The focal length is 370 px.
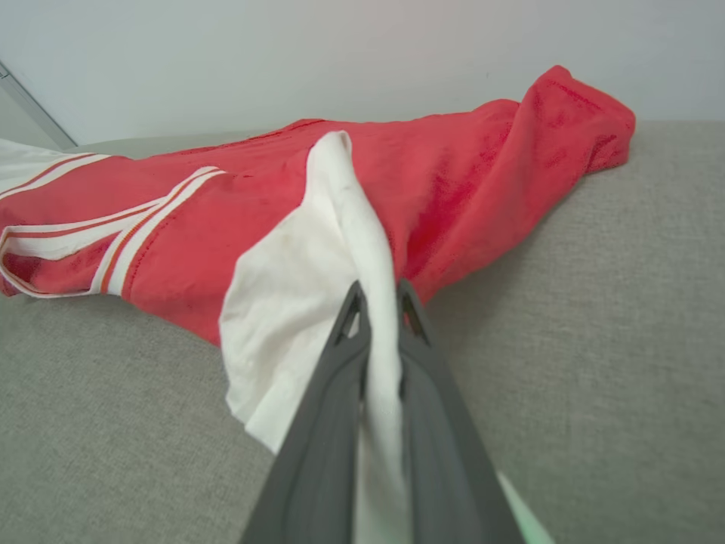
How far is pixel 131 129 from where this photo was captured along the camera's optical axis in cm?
76.2

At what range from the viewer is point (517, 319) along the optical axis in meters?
0.170

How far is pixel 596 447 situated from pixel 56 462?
252 mm

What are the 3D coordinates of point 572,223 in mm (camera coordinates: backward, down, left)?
(-201, -27, -117)

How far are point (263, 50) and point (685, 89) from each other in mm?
520

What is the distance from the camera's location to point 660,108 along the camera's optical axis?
38.6 centimetres

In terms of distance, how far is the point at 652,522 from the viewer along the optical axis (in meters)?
0.113

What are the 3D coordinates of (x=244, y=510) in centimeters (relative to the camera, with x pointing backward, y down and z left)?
(-14.8, 9.6, 4.8)

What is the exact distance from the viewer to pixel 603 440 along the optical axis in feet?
0.430

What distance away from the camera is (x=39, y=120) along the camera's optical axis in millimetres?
831

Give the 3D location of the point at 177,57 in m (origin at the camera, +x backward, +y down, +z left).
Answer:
(-0.576, -0.340, 0.292)

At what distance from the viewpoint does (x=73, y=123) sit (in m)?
0.825

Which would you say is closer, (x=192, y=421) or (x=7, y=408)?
(x=192, y=421)

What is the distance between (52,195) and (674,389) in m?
0.352

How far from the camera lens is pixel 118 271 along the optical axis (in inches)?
6.94

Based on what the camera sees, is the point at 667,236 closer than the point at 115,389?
Yes

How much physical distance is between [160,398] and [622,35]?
505 millimetres

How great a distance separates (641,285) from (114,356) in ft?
0.944

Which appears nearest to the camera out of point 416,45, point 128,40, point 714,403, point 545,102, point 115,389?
point 714,403

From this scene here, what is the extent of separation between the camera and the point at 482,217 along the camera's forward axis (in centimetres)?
18.1

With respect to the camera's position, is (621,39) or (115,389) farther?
(621,39)

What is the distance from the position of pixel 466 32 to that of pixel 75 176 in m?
0.406

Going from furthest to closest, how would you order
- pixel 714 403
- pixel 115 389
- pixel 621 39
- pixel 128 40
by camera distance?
pixel 128 40 → pixel 621 39 → pixel 115 389 → pixel 714 403
